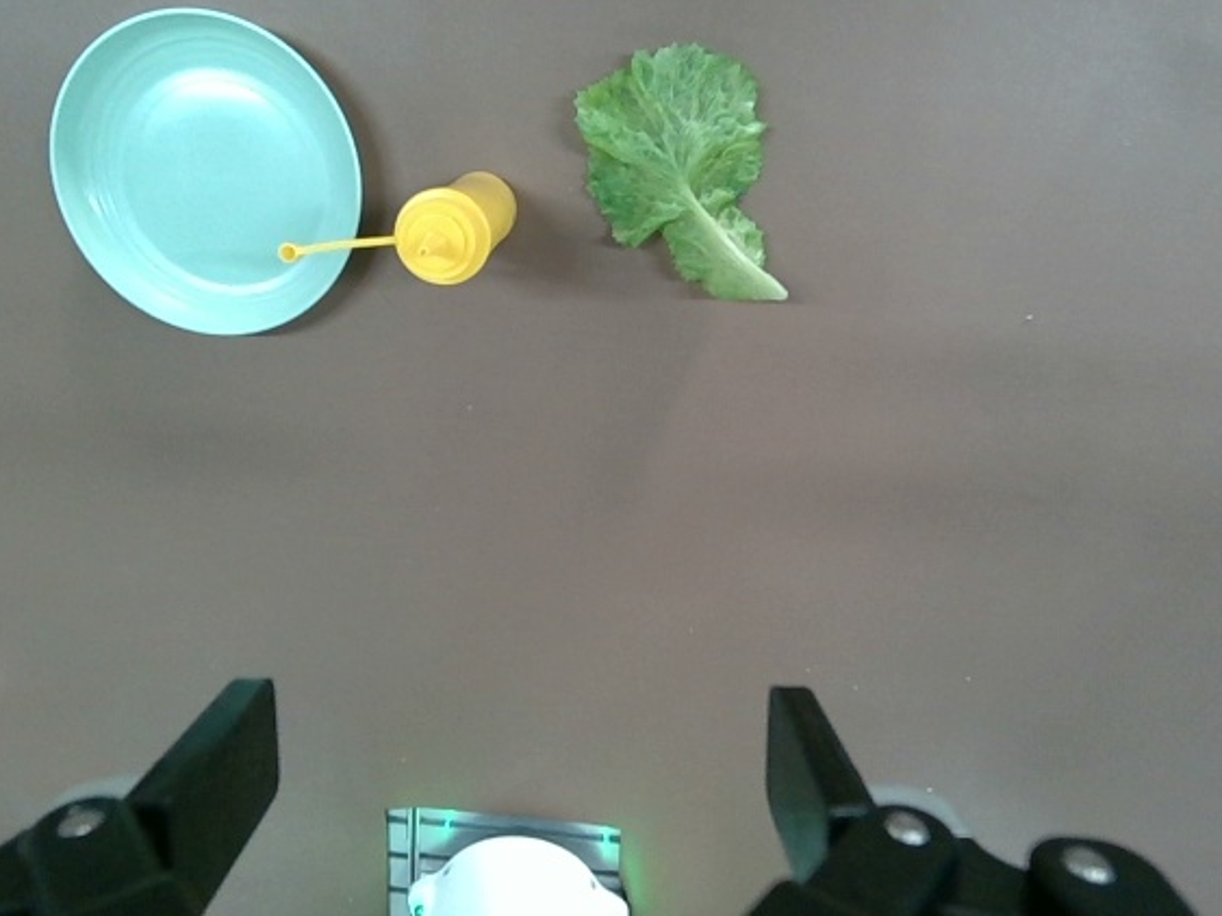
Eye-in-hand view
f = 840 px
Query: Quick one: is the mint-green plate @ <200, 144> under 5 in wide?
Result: No.
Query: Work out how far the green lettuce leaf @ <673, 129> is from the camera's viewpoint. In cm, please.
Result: Looks like 51 cm.
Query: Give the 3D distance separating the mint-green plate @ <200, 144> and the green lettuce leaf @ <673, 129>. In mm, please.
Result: Around 302 mm, point to point.
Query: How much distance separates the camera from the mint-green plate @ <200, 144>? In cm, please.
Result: Looks like 54 cm.
